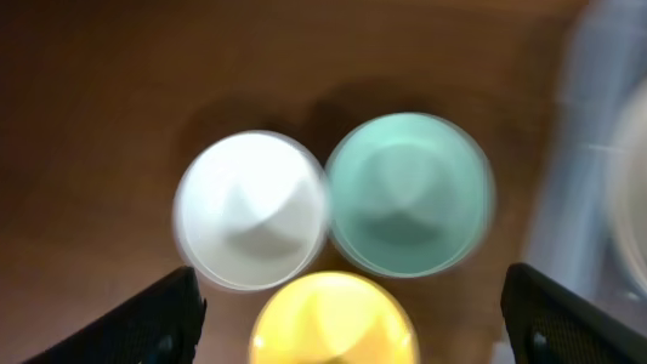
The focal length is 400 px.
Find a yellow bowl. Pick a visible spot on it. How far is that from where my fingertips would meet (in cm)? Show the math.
Where the fingertips would meet: pixel (353, 285), depth ≈ 9.5 cm
Yellow bowl: pixel (333, 319), depth ≈ 33.0 cm
Ahead = object depth - fingertip depth = 33.0 - 9.5 = 23.5 cm
Right of the fingertips ≈ -1.9 cm
Down from the fingertips ≈ 11.2 cm
Distance = √(ahead² + right² + down²) = √(23.5² + (-1.9)² + 11.2²) = 26.1 cm
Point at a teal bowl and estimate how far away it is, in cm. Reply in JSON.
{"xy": [408, 169], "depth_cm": 34.1}
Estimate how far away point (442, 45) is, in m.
0.354
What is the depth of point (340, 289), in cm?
33.2
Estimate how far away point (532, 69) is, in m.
0.342
